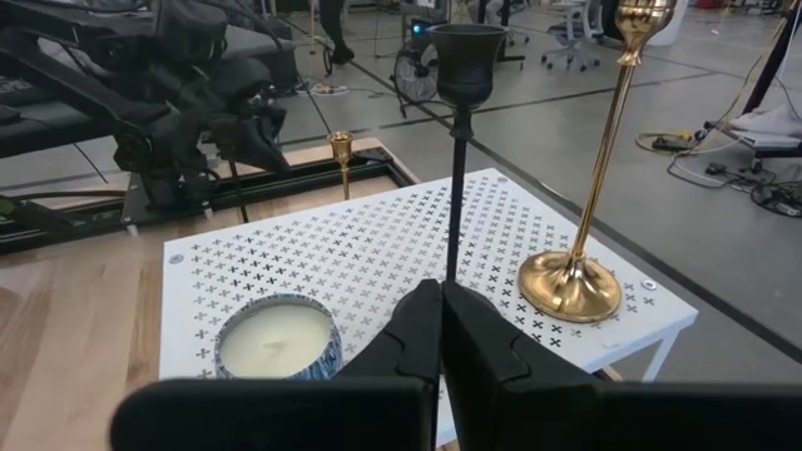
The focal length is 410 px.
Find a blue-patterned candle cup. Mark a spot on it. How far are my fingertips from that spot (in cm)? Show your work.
Where the fingertips would meet: at (440, 297), depth ≈ 10.9 cm
Blue-patterned candle cup: at (277, 343), depth ≈ 20.0 cm
Ahead = object depth - fingertip depth = 20.0 - 10.9 = 9.1 cm
Right of the fingertips ≈ -7.1 cm
Down from the fingertips ≈ 3.9 cm
Distance = √(ahead² + right² + down²) = √(9.1² + (-7.1)² + 3.9²) = 12.2 cm
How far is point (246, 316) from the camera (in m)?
0.215
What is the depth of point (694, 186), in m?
2.381
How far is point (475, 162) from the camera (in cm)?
258.9
